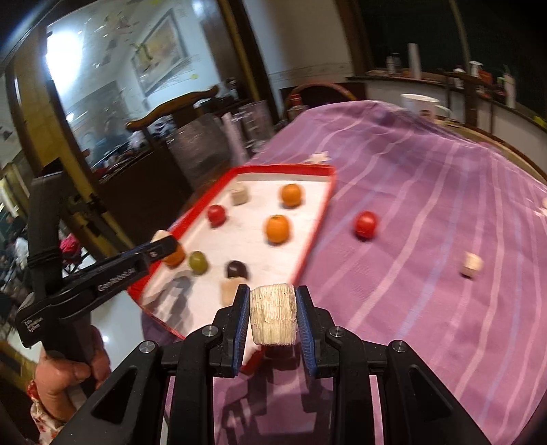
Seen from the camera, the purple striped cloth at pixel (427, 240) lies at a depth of 20 centimetres.
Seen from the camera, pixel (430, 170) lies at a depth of 28 centimetres.
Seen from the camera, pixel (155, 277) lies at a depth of 27 centimetres.
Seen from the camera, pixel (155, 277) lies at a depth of 27 centimetres.
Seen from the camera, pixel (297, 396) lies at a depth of 13 centimetres.
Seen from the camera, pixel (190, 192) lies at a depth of 72 centimetres.
